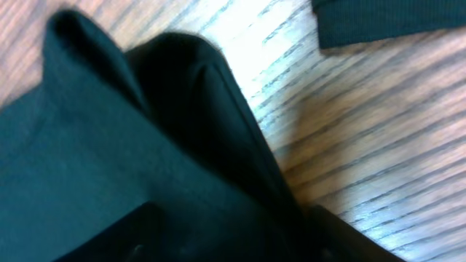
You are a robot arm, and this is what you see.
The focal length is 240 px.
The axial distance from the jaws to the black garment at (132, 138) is 23 mm.
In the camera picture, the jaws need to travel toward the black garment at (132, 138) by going up.
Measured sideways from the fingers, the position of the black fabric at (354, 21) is 42 mm to the right.
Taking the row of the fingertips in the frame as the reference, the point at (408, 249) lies below it.
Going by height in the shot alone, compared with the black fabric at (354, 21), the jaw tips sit lower.
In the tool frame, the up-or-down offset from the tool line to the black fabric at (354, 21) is 72 mm up.
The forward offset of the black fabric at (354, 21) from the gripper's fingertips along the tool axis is 16 mm.
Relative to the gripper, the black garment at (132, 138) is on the left.
